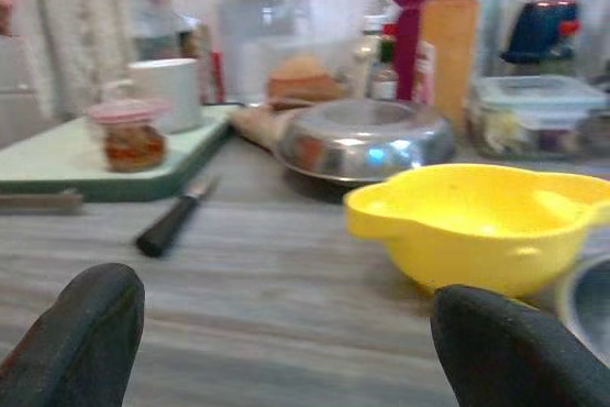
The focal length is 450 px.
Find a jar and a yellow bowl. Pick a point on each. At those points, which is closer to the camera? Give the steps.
Jar: at (130, 140), depth ~ 42.8 cm
Yellow bowl: at (472, 222), depth ~ 28.0 cm
Depths: 28.0 < 42.8
Closer to the camera: yellow bowl
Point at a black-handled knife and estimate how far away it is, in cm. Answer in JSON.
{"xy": [159, 237], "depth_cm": 32.8}
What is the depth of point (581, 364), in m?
0.062
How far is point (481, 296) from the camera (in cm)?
8.5
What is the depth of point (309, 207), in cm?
38.6
